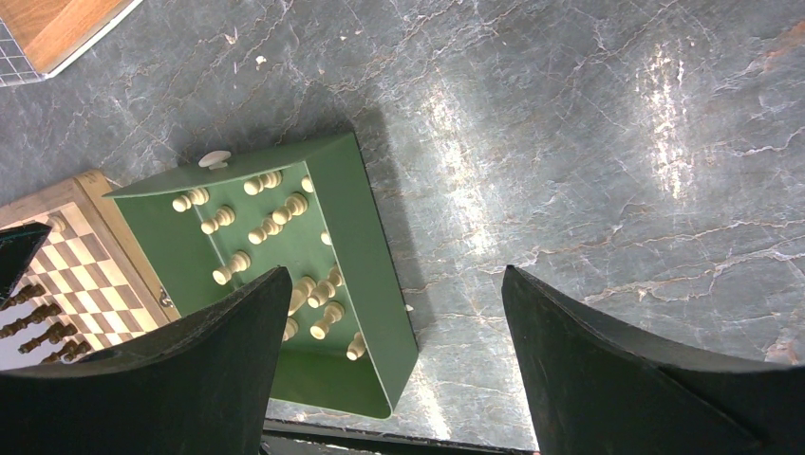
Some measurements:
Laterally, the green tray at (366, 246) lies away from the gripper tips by 0.02 m to the left.
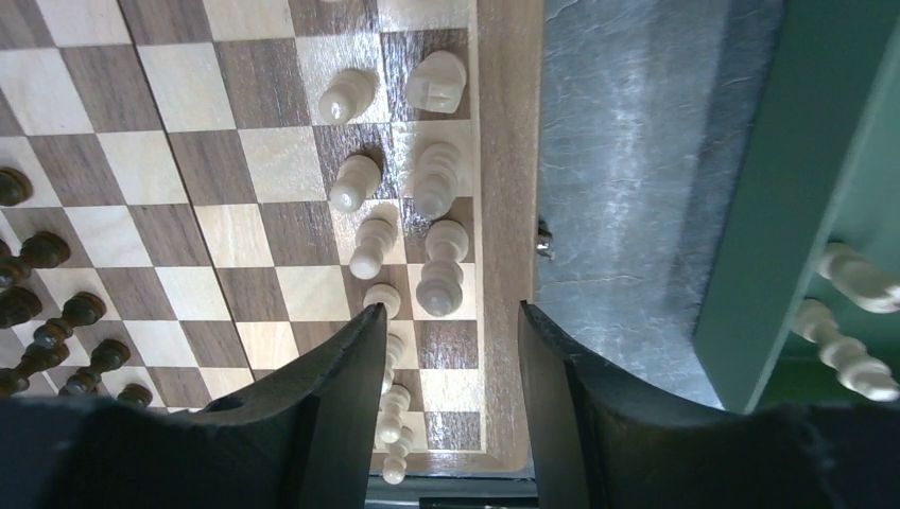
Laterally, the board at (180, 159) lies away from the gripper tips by 0.11 m to the left.
